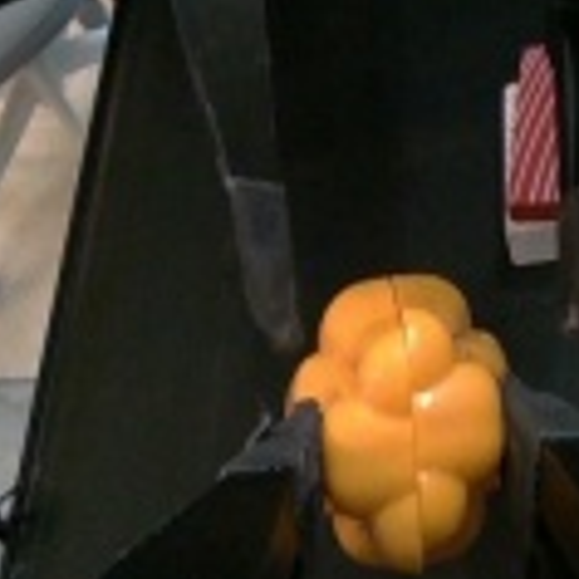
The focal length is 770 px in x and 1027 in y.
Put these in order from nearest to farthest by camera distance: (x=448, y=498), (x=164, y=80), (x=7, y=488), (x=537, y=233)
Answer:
1. (x=448, y=498)
2. (x=537, y=233)
3. (x=7, y=488)
4. (x=164, y=80)

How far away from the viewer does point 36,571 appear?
40.8 cm

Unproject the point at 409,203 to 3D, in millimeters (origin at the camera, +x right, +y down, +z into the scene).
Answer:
(67, -35, 422)

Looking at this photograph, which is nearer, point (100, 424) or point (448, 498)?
point (448, 498)

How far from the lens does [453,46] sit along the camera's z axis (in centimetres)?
46.5

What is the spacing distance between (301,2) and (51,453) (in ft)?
0.912

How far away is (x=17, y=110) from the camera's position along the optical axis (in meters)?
1.678

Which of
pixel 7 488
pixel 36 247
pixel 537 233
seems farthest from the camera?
pixel 36 247

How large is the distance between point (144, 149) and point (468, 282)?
0.250 meters

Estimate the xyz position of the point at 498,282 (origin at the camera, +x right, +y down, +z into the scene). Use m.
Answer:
(0.104, -0.003, 0.376)

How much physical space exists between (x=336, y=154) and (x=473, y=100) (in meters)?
0.084

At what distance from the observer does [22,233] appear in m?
1.726

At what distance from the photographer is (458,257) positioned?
392 mm

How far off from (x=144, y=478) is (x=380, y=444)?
0.298m

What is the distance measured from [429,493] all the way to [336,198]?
323 millimetres

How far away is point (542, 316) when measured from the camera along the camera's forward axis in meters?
0.357

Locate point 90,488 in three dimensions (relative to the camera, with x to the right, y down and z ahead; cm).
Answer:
(-10.4, 7.9, 42.0)

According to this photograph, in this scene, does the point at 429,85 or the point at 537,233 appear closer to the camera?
the point at 537,233

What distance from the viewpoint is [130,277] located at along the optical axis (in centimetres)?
48.1

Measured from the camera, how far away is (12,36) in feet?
3.908

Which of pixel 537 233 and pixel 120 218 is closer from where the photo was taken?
pixel 537 233

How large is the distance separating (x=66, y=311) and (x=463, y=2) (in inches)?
11.18

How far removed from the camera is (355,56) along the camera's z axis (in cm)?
49.4
